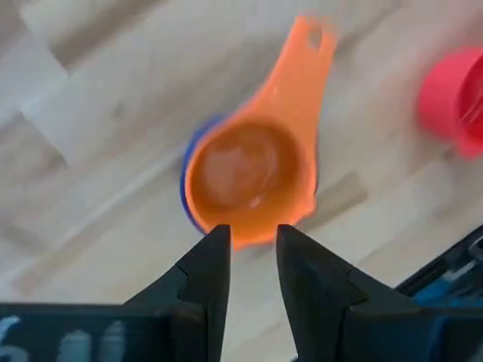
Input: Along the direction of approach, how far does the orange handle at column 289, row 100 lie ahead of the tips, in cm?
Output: 9.5 centimetres
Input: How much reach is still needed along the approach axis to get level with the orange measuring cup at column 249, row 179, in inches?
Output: 4.9 inches
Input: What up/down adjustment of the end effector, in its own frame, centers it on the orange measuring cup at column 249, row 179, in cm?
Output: Down 2.2 centimetres
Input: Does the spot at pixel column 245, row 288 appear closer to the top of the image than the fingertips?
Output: No
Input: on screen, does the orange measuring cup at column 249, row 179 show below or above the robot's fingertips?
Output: Above
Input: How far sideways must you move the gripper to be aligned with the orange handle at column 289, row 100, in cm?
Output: Right 2.5 centimetres
